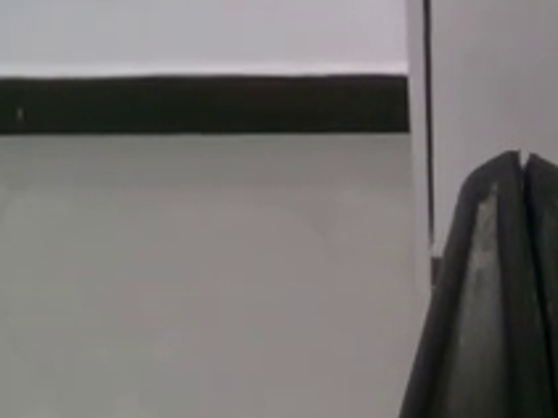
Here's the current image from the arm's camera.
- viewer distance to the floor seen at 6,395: 0.70 m.
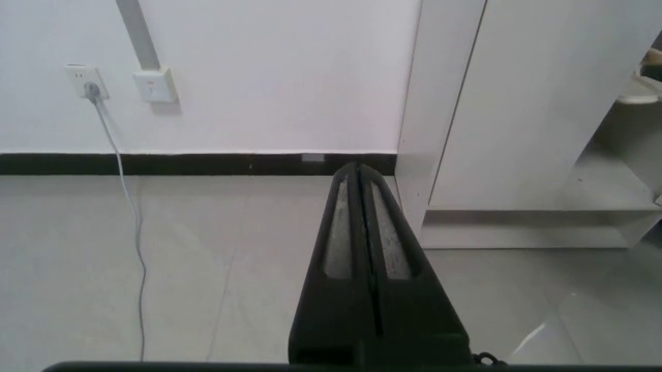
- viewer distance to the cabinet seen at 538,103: 0.48 m.
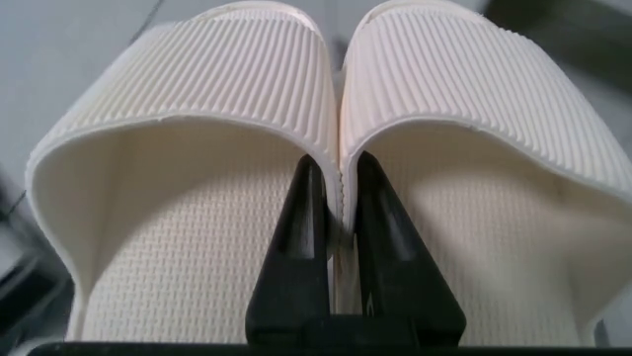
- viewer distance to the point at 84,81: 0.87 m.
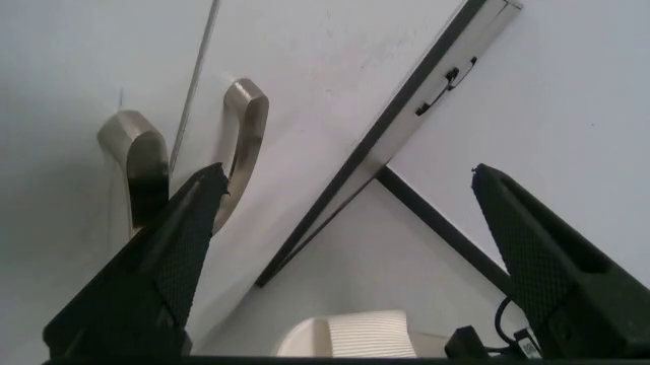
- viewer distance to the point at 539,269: 0.09 m.
